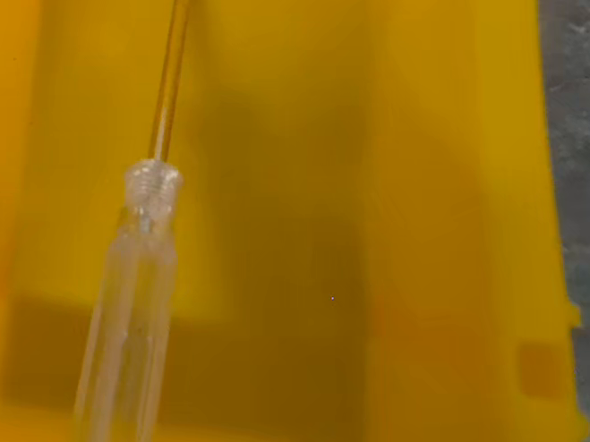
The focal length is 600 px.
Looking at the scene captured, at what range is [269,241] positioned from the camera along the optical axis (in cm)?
17.3

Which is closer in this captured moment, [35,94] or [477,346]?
[477,346]

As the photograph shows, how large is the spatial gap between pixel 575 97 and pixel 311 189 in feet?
0.249

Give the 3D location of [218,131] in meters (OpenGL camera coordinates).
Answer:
(-0.023, 0.024, -0.173)

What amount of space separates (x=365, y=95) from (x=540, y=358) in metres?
0.095

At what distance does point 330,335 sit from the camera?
0.569 feet

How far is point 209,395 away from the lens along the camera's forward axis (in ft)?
0.555

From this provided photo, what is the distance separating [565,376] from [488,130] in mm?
34

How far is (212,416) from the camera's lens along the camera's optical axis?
16.9 cm

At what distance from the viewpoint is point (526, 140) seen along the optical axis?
0.101 meters

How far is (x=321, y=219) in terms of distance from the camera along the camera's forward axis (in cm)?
17.5

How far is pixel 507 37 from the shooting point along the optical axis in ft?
0.336

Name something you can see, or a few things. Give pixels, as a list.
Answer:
- screwdriver (127,327)

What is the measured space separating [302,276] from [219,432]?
0.146 ft

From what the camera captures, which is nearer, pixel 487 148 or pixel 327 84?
pixel 487 148

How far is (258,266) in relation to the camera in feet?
0.566

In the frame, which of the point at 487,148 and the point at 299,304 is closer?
the point at 487,148

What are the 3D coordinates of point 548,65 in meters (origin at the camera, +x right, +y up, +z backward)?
(0.068, 0.042, -0.187)
